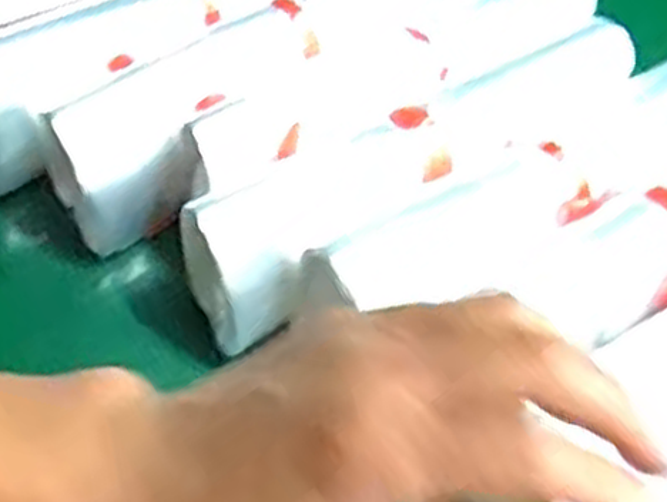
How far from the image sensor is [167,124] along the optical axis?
15.41 inches

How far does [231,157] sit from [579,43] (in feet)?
0.53

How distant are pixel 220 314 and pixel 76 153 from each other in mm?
82

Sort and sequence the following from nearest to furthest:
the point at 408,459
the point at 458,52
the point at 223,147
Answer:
the point at 408,459 < the point at 223,147 < the point at 458,52

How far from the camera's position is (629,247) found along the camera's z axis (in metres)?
0.40

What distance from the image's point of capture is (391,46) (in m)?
0.43

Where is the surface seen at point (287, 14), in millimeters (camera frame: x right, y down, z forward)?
(-19, -96, 423)

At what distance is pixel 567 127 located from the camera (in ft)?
1.38

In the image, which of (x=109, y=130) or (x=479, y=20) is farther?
(x=479, y=20)

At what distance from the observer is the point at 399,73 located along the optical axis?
0.42 meters

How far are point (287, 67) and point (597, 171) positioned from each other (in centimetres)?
12.5

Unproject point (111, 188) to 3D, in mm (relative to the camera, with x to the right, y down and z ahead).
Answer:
(-85, -24, 396)

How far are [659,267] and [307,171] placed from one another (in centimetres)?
13.2

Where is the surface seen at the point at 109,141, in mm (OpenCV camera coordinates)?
(-85, -41, 391)

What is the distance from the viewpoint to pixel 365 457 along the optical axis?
9.71 inches

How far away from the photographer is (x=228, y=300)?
0.39 m

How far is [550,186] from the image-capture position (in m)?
0.41

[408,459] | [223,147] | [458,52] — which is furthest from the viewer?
[458,52]

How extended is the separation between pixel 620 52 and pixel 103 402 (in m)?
0.28

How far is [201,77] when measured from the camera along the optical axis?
397 mm

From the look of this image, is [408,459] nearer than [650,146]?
Yes

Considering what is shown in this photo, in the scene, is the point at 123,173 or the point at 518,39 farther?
the point at 518,39

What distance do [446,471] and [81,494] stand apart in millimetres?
92
